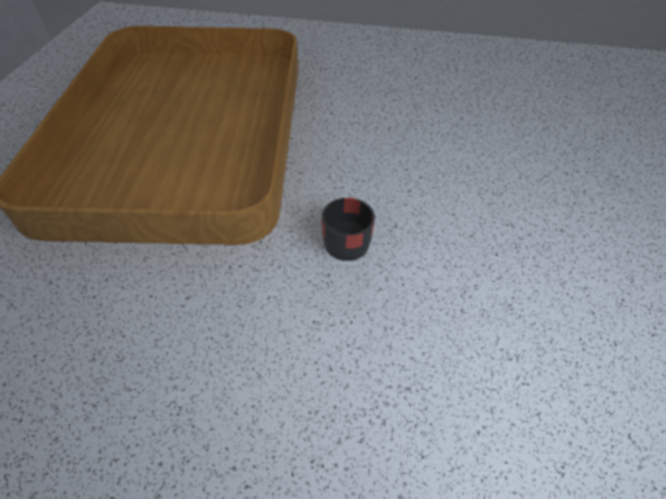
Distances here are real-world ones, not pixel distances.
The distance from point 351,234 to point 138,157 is 0.258 m.
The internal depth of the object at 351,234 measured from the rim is 0.027 m.
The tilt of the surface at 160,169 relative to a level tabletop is 0°.
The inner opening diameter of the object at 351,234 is 0.040 m.
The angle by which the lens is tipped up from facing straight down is 40°.
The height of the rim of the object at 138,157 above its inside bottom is 0.035 m.
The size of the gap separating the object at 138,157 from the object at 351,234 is 0.046 m.
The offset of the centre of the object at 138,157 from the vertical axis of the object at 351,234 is 0.250 m.
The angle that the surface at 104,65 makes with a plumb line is 0°.
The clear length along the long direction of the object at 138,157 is 0.335 m.
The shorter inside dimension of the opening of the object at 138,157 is 0.236 m.
